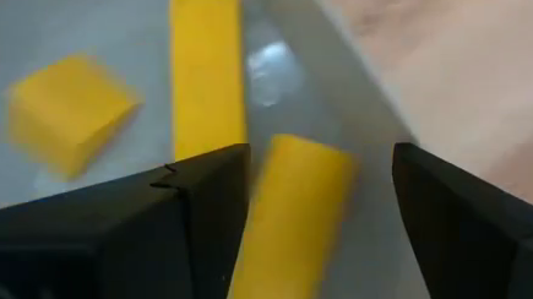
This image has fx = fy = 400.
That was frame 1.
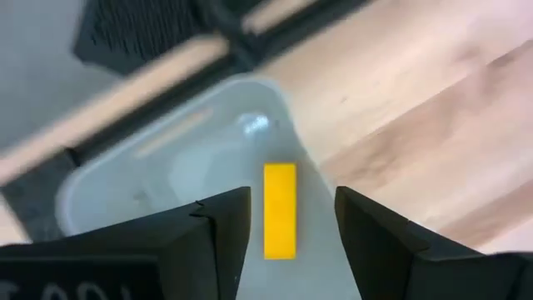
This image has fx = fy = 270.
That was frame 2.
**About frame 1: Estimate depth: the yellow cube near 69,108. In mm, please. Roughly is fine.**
135mm

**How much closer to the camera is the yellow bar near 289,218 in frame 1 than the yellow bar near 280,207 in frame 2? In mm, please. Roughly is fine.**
88mm

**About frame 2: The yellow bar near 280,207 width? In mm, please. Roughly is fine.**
26mm

